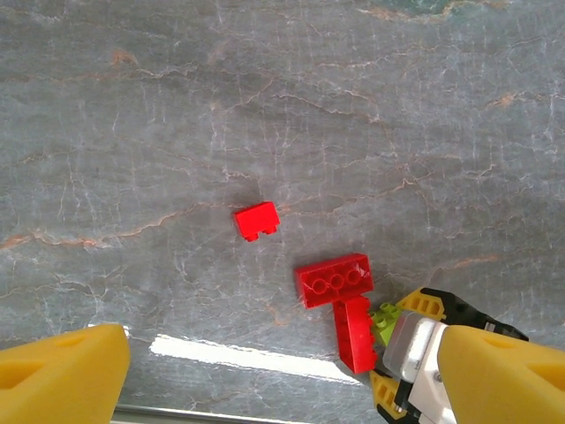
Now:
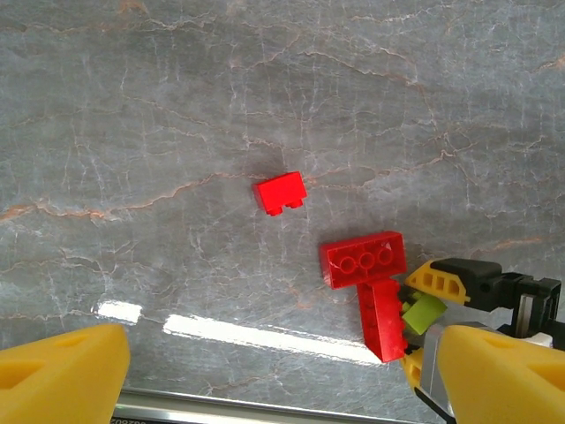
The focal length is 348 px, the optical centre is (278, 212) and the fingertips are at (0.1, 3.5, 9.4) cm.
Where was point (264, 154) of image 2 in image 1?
[242, 185]
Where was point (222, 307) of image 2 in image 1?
[204, 326]
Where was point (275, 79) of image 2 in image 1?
[251, 119]
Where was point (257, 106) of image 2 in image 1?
[235, 143]
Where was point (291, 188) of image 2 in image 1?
[266, 216]
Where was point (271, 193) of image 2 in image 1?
[248, 221]
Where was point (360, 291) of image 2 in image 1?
[335, 308]
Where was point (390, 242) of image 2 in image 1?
[359, 263]
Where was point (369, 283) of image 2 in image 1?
[342, 300]
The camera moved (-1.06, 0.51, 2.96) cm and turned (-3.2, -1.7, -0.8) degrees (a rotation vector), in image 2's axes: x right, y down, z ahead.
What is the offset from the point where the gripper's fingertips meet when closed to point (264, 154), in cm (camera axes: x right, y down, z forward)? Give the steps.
In image 1: (242, 185)
Lens distortion: small
With the camera's turn undone = (242, 185) rotated by (3.2, 1.7, 0.8) degrees = (253, 165)
Shift in x = 253 - 264 = -11 px
Pixels from centre = 253 - 278 = -25 px
Depth = (focal length * move right - pixels from centre * move ahead) / shift = (348 * (-1.06) - (-25) * 2.96) / (-11) = (-368.88 - (-74)) / (-11) = -294.88 / (-11) = 26.8 cm
Right of the camera = (x - centre x) * depth / focal length = (264 - 278) * 26.8 / 348 = -1.1 cm
Down from the camera = (y - centre y) * depth / focal length = (154 - 212) * 26.8 / 348 = -4.5 cm
Offset = (right, down, depth) - fingertips = (-1.1, -4.5, 26.8) - (0.1, 3.5, 9.4) = (-1.2, -8.0, 17.4) cm
Between the fingers? no
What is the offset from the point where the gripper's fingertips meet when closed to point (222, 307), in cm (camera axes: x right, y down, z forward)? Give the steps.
In image 1: (204, 326)
Lens distortion: small
With the camera's turn undone = (204, 326) rotated by (3.2, 1.7, 0.8) degrees = (214, 303)
Shift in x = 214 - 222 = -8 px, too small to triangulate
Estimated depth: about 27.1 cm
Right of the camera = (x - centre x) * depth / focal length = (222 - 278) * 27.1 / 348 = -4.4 cm
Down from the camera = (y - centre y) * depth / focal length = (307 - 212) * 27.1 / 348 = 7.4 cm
Offset = (right, down, depth) - fingertips = (-4.4, 7.4, 27.1) - (0.1, 3.5, 9.4) = (-4.5, 3.9, 17.7) cm
Between the fingers? no
